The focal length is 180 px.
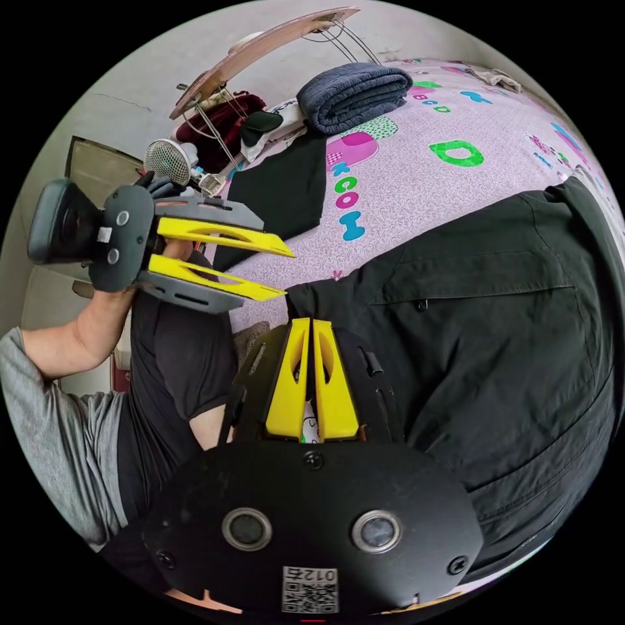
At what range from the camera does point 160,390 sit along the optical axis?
14.55 inches

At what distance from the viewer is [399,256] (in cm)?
31.1

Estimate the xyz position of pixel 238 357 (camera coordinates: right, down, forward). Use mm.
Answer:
(-197, 105, 471)

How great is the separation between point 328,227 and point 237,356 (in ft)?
1.373

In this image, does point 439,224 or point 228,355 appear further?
point 228,355

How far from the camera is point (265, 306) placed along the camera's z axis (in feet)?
1.589

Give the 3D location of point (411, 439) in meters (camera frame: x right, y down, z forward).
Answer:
(0.161, 0.193, 0.230)

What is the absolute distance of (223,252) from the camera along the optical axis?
64.1 centimetres

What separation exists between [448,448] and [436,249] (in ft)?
1.106

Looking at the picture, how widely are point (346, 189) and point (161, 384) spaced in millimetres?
731

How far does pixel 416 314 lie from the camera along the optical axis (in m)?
0.287

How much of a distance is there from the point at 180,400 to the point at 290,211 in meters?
0.593

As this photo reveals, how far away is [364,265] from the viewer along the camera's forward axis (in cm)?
34.3

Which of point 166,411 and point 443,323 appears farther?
point 166,411

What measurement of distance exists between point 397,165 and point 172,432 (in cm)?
97.8

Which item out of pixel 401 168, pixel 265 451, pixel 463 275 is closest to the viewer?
pixel 265 451

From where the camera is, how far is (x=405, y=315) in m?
0.298

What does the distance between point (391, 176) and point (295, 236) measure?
316 millimetres

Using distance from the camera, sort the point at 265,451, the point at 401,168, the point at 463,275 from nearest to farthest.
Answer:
the point at 265,451, the point at 463,275, the point at 401,168

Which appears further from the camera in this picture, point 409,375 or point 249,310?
point 249,310

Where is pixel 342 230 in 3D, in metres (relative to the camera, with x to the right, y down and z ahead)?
(0.076, -0.215, 0.414)

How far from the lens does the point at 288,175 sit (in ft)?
1.882

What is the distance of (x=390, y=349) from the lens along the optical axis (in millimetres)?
305
